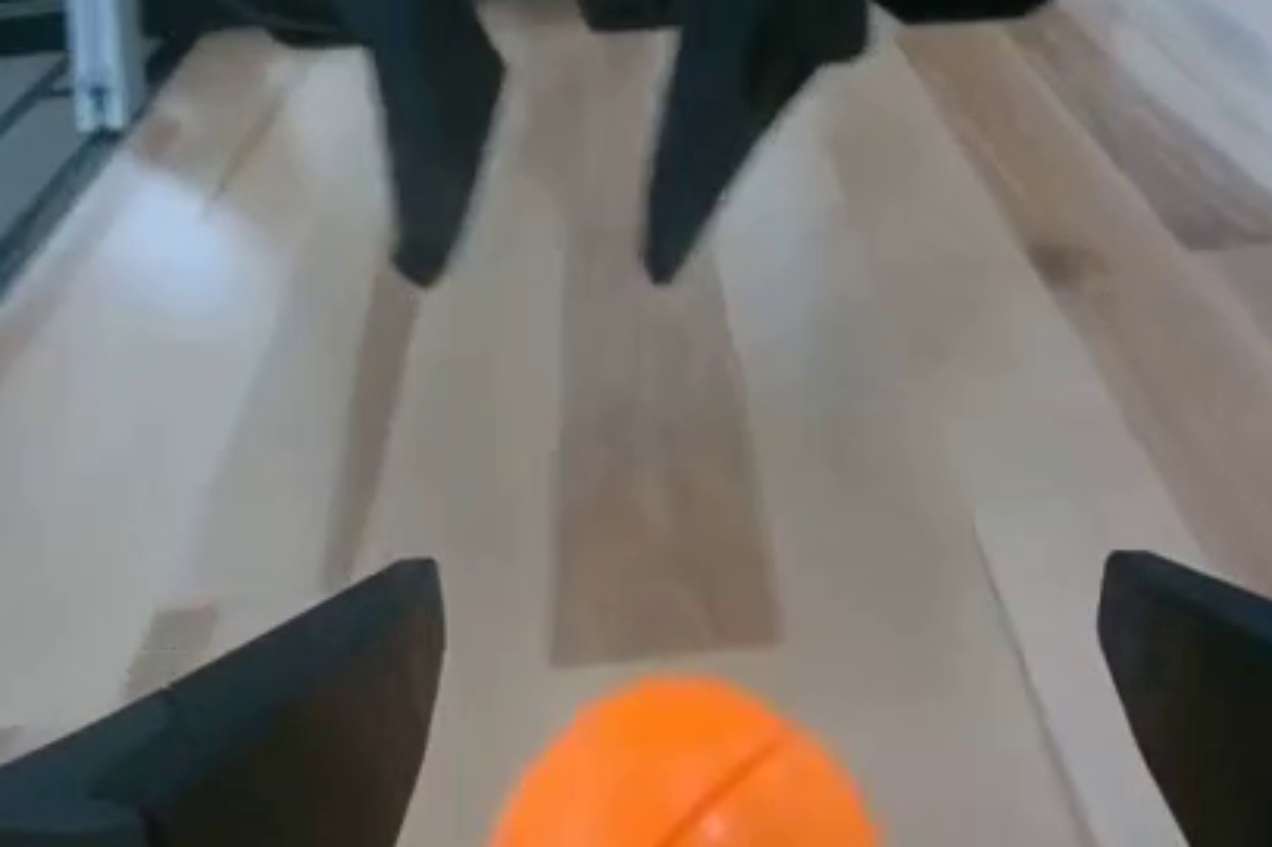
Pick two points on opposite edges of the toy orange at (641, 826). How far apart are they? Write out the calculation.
Actual size ≈ 4.8 cm
Opposite edges: (498, 826), (873, 826)
Size in pixels = 873 - 498 = 375 px
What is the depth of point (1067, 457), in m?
0.225
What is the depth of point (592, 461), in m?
0.238
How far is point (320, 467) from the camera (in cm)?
24.6
